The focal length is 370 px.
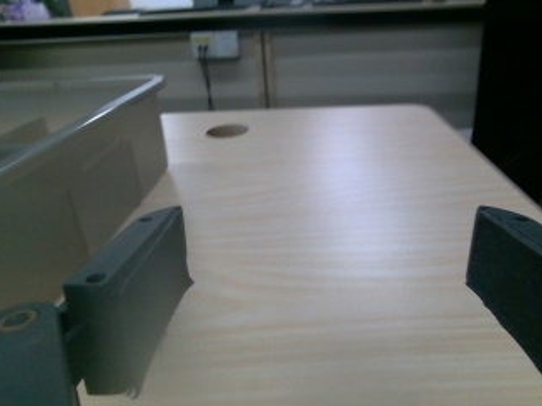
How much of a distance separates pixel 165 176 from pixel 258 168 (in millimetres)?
82

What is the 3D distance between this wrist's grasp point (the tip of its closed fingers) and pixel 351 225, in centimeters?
13.4

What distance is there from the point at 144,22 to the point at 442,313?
137.9 centimetres

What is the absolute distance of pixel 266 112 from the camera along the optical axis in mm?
485

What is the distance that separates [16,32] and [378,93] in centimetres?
124.3

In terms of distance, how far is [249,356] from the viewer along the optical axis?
159mm

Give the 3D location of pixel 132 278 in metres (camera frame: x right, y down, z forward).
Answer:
(-0.026, 0.014, 0.071)

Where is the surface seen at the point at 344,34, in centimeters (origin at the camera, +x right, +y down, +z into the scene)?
(25.5, -58.1, 125.0)

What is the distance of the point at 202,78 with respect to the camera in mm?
1399

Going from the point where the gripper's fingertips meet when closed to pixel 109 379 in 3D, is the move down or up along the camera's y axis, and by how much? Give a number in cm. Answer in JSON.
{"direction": "down", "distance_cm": 2.5}

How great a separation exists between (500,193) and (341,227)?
128mm

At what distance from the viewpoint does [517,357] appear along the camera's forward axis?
0.14 m

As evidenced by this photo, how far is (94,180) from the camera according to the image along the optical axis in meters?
0.22

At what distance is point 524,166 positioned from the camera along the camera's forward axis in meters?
1.02

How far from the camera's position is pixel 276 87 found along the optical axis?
1391 mm

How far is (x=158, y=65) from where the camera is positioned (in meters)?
1.38

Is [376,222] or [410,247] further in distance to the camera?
[376,222]

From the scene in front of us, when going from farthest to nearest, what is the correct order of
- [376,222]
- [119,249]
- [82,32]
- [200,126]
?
[82,32]
[200,126]
[376,222]
[119,249]

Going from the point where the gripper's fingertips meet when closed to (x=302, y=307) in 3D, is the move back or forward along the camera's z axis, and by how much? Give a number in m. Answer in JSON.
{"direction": "forward", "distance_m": 0.069}

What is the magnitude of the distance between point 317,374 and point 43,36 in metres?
1.51

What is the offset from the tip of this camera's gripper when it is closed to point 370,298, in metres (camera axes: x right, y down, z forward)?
(0.033, 0.042, 0.070)

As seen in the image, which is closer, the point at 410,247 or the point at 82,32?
the point at 410,247

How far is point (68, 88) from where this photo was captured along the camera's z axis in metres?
0.33

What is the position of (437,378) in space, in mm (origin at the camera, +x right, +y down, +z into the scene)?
(66, 69, 141)

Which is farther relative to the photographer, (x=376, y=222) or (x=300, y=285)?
(x=376, y=222)

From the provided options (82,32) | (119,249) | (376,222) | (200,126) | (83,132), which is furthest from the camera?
(82,32)

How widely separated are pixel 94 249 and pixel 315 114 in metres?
0.32
